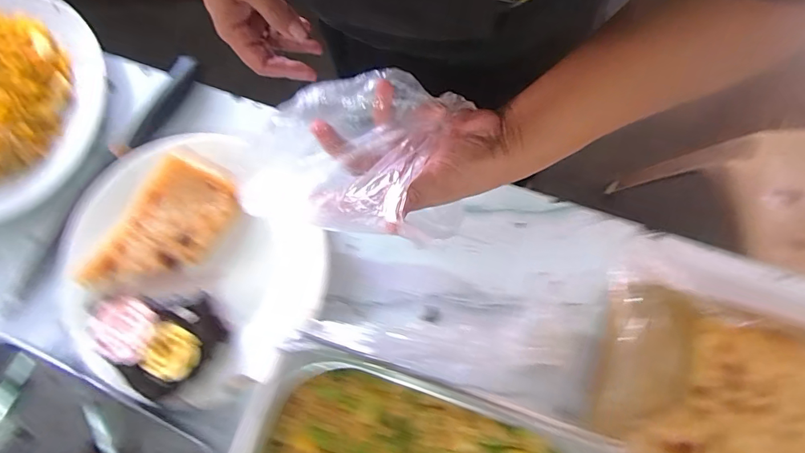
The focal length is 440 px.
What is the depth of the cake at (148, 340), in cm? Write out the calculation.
Edge pixels: (86, 330), (228, 331)
True span ≈ 12.4 cm
Span in pixels = √((228 - 86)² + (331 - 330)²) = 142 px
Depth = focal length × true span / span in pixels = 440 × 12.4 / 142 = 38.4 cm
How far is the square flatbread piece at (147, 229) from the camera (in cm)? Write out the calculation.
Edge pixels: (205, 158), (103, 293)
True span ≈ 16.0 cm
Span in pixels = √((205 - 103)² + (293 - 158)²) = 169 px
Depth = focal length × true span / span in pixels = 440 × 16.0 / 169 = 41.7 cm
